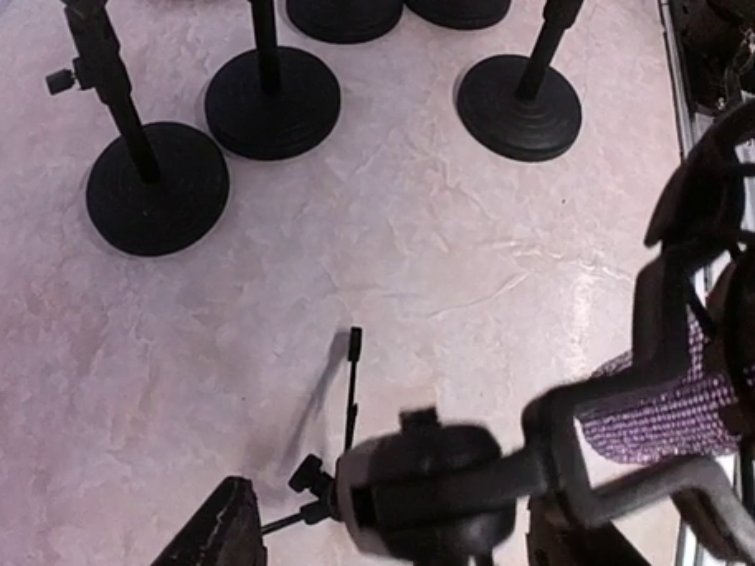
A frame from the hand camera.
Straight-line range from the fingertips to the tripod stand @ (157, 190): 36.1 cm.
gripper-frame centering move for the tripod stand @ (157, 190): 16.8 cm left and 7.7 cm down.
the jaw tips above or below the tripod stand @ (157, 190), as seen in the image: Below.
